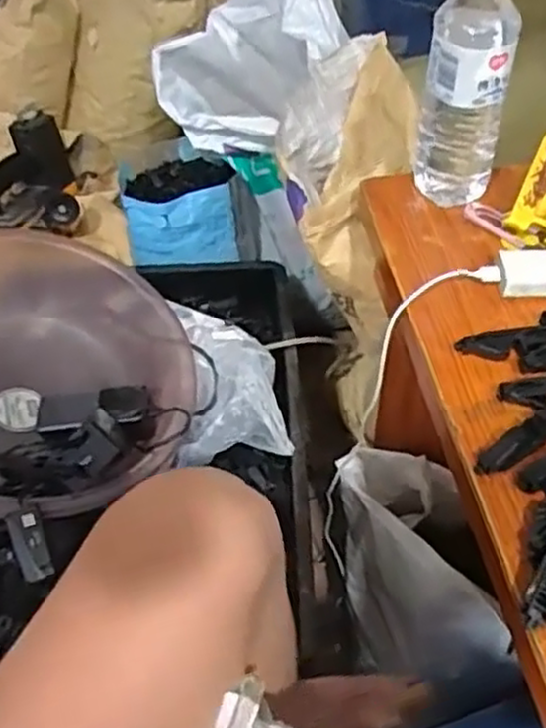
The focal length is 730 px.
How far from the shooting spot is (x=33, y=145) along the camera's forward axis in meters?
1.318

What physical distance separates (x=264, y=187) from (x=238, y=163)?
54mm

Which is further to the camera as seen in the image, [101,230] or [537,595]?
[101,230]

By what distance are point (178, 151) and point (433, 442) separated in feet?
2.021

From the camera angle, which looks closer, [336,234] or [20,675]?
[20,675]

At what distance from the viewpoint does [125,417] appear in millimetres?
860

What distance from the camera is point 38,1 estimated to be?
121.2 centimetres

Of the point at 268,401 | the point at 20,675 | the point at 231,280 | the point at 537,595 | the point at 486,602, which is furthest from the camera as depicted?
the point at 231,280

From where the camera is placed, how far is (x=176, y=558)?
330 mm

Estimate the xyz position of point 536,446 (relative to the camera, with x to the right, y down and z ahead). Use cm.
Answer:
(17.4, 5.4, 47.5)

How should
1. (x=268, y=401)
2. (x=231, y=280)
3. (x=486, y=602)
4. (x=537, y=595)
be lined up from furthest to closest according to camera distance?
(x=231, y=280), (x=268, y=401), (x=486, y=602), (x=537, y=595)

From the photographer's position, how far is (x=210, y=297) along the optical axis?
3.611ft

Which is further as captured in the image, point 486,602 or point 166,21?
point 166,21

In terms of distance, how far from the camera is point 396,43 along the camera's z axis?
1941 mm

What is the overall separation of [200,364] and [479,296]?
1.447ft

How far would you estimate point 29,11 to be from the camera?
4.003 ft

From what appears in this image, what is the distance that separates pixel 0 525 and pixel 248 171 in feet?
1.948

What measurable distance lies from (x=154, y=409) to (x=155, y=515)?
55.5cm

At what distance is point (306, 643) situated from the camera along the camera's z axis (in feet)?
2.400

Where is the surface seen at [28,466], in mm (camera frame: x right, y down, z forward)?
(-253, 106, 777)

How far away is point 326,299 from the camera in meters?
1.194

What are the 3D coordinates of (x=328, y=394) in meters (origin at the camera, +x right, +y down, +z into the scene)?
(0.088, 0.047, 1.137)

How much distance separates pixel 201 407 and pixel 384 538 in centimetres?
29.2
